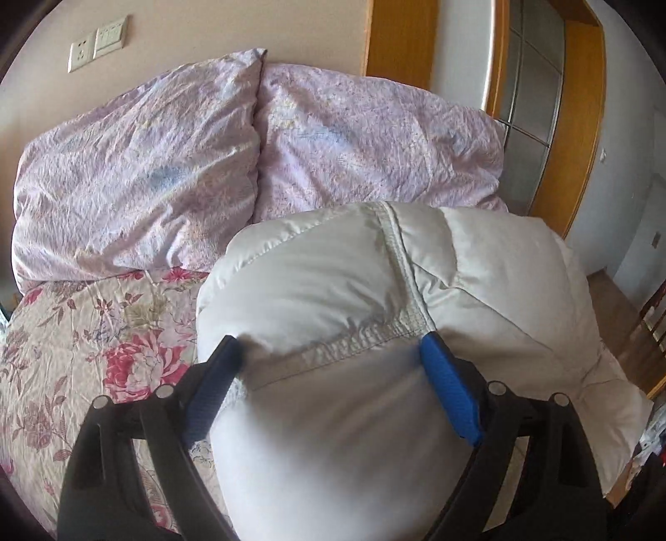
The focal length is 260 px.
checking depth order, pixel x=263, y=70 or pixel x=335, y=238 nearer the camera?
pixel x=335, y=238
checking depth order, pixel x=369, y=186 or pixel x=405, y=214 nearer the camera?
pixel x=405, y=214
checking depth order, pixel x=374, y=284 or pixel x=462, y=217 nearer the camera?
pixel x=374, y=284
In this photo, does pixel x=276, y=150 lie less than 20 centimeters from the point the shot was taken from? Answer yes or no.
no
